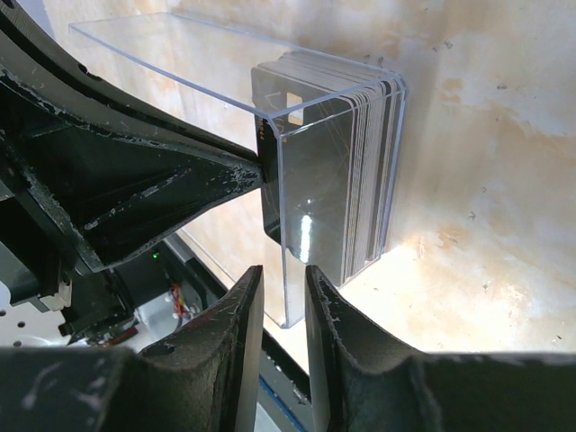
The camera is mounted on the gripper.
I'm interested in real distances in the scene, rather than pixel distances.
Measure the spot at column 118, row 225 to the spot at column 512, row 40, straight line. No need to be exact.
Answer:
~15 cm
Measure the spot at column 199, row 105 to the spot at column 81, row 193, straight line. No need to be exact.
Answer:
~15 cm
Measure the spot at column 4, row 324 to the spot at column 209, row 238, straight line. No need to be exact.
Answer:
~22 cm
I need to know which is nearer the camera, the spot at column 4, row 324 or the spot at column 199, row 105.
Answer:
The spot at column 199, row 105
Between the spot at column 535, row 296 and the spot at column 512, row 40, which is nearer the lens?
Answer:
The spot at column 512, row 40
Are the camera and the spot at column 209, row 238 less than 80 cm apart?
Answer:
Yep
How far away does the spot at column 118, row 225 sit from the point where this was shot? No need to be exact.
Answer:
~16 cm
